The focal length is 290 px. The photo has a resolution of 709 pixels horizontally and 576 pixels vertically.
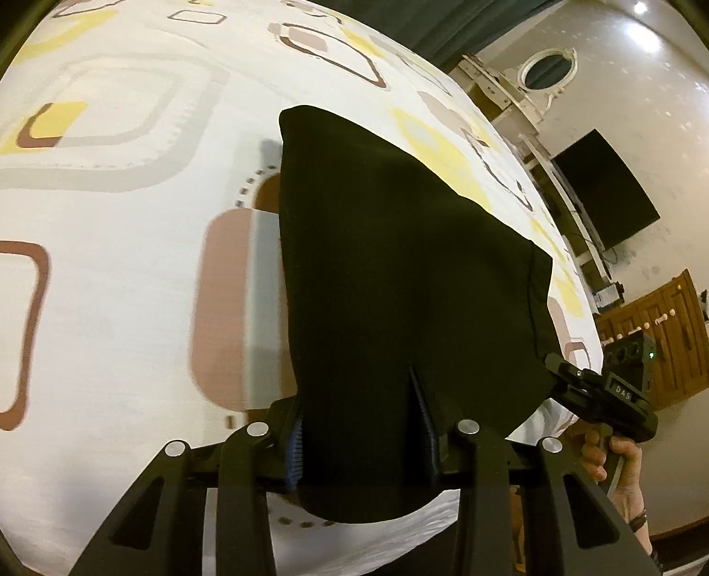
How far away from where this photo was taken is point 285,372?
0.445ft

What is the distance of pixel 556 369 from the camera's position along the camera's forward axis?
0.210m

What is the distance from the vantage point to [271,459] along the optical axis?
0.065m

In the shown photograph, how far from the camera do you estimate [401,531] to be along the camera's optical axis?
12.3 cm

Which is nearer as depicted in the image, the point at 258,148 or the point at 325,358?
the point at 325,358

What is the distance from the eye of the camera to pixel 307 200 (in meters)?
0.125

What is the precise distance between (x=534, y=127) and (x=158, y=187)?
2.669 meters

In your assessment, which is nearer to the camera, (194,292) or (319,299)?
(319,299)

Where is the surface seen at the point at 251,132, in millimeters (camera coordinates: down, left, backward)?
(-128, 85, -199)

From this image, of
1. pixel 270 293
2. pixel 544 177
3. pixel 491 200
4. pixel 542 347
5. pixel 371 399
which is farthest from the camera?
pixel 544 177

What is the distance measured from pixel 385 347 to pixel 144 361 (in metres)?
0.106

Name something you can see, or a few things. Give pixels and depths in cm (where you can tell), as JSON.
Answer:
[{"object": "black pants", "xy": [396, 289]}, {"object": "bed", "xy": [128, 289], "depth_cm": 10.6}]

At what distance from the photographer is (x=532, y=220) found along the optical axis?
0.585 meters

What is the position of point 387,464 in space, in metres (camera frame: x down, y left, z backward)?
(0.061, -0.011, -0.085)

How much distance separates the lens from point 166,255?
0.125 m

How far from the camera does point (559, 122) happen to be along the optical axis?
1.670 metres

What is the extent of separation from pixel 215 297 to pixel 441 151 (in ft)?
1.403

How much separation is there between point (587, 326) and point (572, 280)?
0.141m
